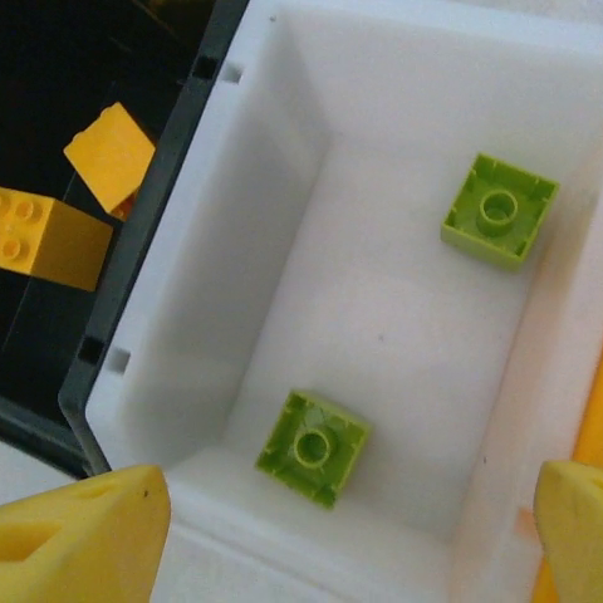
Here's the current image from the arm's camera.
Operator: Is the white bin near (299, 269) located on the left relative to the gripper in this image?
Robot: yes
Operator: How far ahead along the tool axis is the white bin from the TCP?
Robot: Moving straight along its axis, the tool tip reaches the level of the white bin after 12.7cm.
